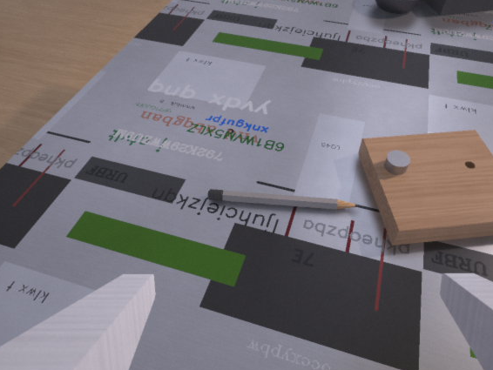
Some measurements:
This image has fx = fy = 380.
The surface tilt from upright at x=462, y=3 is 0°.
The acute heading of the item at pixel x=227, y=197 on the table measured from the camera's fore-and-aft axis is 80°.
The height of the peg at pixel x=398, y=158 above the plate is 0.8 cm.
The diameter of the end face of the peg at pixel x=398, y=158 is 1.4 cm.
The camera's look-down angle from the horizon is 51°.
